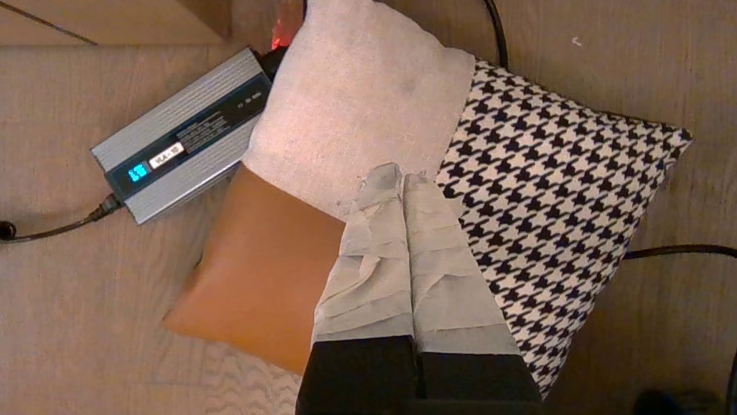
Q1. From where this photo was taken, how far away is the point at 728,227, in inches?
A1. It's 22.4 inches away.

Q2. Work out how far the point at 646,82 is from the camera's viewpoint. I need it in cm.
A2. It's roughly 55.1 centimetres from the lens.

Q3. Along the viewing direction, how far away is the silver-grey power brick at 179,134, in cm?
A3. Approximately 50.0 centimetres.

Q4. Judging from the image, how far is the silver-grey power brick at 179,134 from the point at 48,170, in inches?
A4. My estimate is 7.8 inches.

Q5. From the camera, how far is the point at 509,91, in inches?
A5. That's 17.8 inches.

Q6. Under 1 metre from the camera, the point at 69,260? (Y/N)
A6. Y

